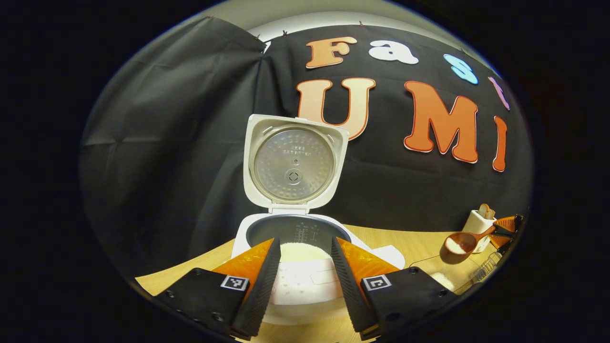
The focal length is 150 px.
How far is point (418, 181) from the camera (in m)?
0.443
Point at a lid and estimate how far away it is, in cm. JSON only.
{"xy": [295, 148], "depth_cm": 34.8}
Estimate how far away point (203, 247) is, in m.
0.545
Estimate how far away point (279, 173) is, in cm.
36.1
